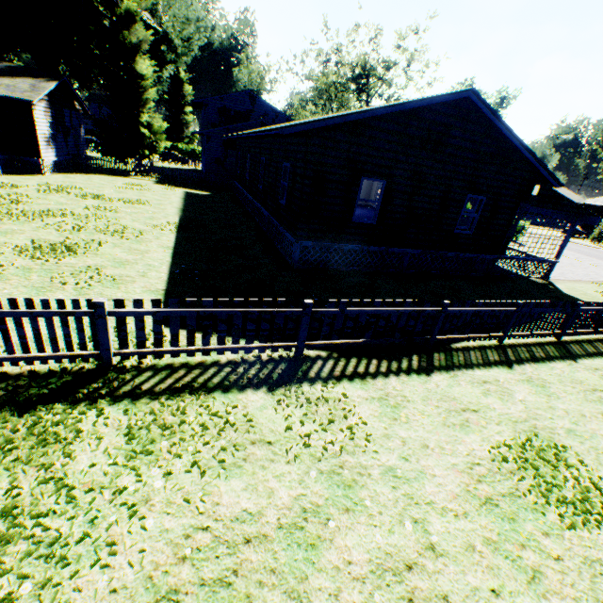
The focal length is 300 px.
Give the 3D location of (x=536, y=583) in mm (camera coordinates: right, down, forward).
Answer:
(2590, 3109, 3322)

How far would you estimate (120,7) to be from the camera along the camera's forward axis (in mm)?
24641

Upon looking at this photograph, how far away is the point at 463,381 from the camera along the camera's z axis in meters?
6.58

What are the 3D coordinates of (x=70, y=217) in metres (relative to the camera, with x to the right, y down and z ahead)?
(-10.05, -3.66, 13.10)

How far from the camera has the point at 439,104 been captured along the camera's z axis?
10430 millimetres

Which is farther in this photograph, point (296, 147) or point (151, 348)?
point (296, 147)

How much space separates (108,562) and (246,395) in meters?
2.62

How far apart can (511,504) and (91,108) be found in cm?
9405

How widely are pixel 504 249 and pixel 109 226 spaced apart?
18.5m

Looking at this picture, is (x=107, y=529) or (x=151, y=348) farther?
(x=151, y=348)

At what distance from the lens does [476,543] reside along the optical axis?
3605 millimetres

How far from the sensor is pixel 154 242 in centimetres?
1178

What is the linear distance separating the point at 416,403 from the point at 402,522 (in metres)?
2.34

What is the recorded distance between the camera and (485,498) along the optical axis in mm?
4145

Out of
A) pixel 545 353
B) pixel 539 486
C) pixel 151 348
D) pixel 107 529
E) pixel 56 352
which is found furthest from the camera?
pixel 545 353

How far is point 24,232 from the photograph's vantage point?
10602mm

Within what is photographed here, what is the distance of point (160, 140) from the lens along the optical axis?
30203mm

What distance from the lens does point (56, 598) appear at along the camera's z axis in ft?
8.68

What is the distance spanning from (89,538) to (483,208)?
50.9ft

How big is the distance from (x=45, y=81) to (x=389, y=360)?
96.0 ft

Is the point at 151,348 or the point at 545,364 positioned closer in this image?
the point at 151,348

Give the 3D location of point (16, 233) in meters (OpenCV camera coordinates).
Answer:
(-9.83, -2.36, 10.40)

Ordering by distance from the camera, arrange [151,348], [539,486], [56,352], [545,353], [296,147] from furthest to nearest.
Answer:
[296,147] > [545,353] > [151,348] > [56,352] > [539,486]
